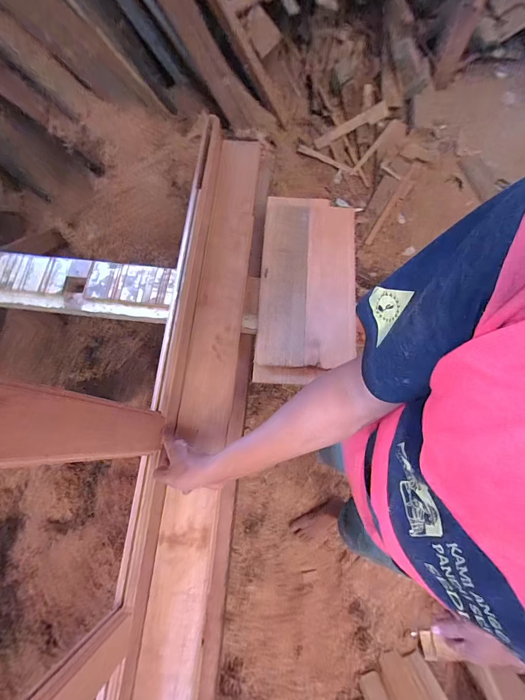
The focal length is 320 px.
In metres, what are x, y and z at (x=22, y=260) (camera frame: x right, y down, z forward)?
(-0.639, -0.239, 0.849)

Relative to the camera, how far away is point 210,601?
2.087 feet

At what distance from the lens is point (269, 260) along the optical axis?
761 mm

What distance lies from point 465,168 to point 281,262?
2192 millimetres

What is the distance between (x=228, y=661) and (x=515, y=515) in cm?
144.5

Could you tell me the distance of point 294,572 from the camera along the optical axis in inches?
51.98

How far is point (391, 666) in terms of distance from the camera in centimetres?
115.3

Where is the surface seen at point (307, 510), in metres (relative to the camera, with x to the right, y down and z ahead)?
(0.195, 0.706, 1.398)

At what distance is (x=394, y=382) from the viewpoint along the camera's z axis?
0.31m

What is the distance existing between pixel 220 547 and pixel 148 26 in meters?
2.06

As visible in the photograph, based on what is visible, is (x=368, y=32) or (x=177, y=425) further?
(x=368, y=32)

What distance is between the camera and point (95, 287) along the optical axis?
80.5cm

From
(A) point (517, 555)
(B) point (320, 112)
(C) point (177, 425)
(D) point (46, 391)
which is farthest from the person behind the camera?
(B) point (320, 112)

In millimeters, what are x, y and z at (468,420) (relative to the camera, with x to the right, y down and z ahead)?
(137, 47, 212)

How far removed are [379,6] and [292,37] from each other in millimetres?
620

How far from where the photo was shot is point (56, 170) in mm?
1464

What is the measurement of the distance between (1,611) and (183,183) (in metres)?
1.61

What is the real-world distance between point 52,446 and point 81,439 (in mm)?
41

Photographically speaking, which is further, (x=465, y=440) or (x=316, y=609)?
(x=316, y=609)

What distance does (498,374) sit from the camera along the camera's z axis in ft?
0.63

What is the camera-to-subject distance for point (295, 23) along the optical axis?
178.2 centimetres

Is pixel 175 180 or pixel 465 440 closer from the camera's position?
pixel 465 440

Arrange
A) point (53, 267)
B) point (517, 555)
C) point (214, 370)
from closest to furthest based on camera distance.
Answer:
point (517, 555) < point (214, 370) < point (53, 267)
